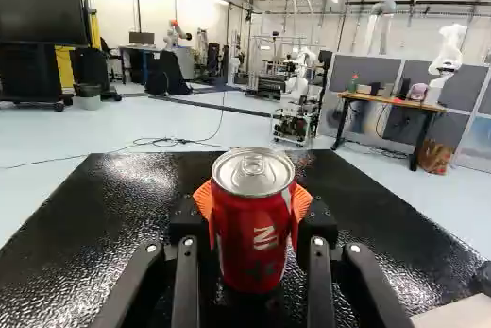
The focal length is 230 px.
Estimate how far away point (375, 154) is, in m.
2.922
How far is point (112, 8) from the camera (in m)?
5.661
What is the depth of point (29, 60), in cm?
302.8
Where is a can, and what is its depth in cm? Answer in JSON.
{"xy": [249, 231], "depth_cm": 15.5}
